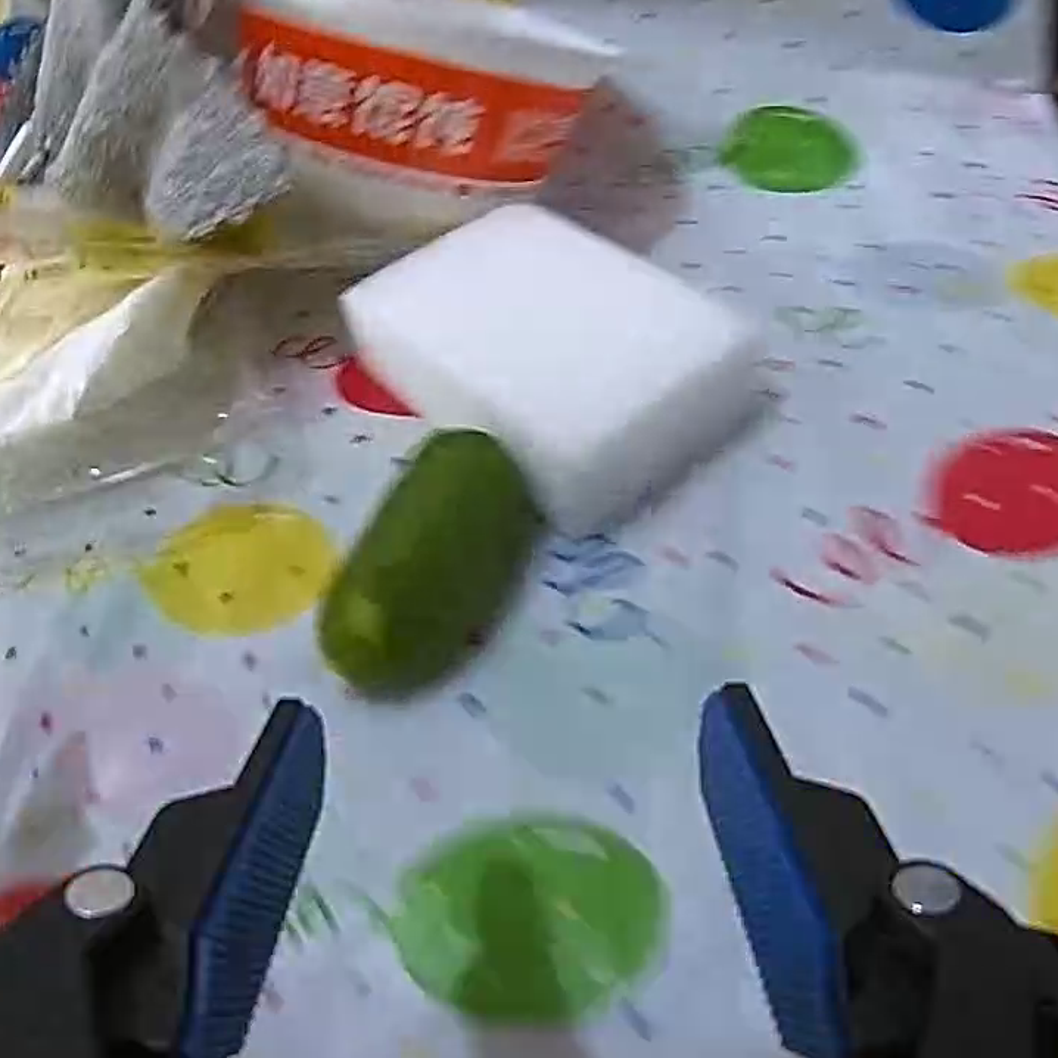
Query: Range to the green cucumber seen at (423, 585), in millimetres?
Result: ~191mm
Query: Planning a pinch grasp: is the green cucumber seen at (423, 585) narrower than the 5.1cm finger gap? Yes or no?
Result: yes
